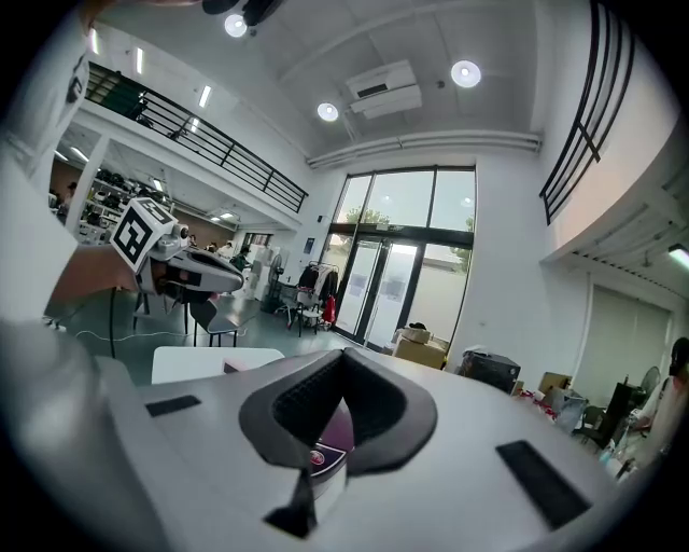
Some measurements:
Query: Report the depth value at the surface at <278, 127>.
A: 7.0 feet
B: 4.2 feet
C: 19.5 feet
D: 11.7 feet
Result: D
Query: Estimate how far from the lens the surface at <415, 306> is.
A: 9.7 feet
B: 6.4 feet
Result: A
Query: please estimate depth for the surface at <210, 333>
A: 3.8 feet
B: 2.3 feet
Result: A
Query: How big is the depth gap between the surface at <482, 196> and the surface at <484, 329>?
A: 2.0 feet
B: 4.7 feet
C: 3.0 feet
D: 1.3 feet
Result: D
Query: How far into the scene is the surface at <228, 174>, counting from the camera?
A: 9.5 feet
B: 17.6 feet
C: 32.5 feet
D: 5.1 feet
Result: A
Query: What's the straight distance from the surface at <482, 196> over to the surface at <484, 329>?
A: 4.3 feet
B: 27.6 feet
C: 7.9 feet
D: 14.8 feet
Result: C
